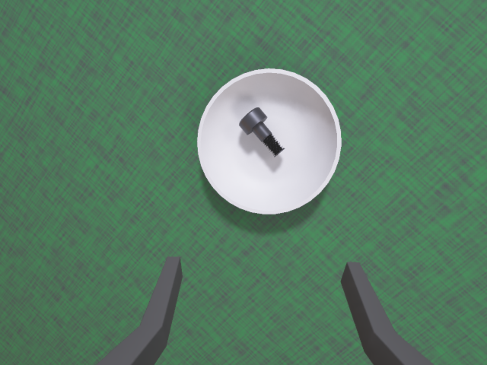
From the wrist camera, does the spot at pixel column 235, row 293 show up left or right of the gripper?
left
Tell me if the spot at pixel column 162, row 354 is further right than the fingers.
No.
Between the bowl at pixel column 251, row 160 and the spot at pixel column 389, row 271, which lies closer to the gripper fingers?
The bowl is nearest.
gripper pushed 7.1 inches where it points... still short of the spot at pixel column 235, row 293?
No.
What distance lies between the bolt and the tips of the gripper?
I'd put it at 5.7 inches.
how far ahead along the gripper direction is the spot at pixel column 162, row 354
I'd say 3.3 inches.
